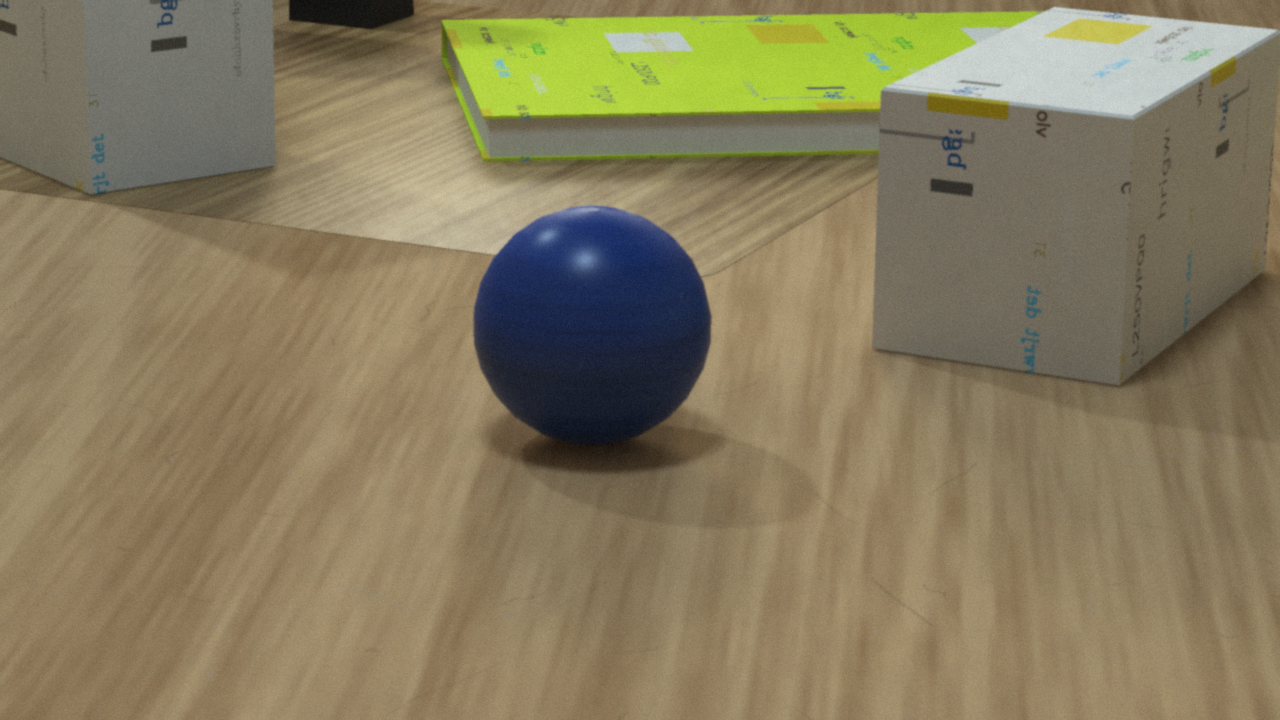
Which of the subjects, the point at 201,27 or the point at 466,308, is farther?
the point at 201,27

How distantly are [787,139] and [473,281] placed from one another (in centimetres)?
18.5

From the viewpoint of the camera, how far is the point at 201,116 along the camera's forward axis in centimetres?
103.9

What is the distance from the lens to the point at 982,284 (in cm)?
85.6

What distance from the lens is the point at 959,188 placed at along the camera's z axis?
2.795 feet

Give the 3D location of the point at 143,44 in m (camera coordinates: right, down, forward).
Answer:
(-0.152, -0.097, 1.020)

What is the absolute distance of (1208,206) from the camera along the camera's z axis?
2.935 ft

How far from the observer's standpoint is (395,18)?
1.293 metres

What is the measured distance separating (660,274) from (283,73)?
0.454m

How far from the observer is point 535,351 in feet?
2.520

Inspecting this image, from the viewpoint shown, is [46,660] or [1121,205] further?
[1121,205]

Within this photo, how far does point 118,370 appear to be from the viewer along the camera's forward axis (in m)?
0.850

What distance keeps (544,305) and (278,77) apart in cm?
44.7

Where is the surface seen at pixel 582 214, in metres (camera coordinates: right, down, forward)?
(-0.013, -0.034, 0.781)

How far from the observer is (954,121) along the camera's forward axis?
33.37 inches

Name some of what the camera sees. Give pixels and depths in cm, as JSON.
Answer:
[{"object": "box", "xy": [1073, 192], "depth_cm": 83.8}]

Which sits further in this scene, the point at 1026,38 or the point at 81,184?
the point at 81,184

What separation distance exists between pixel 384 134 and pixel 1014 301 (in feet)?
1.042
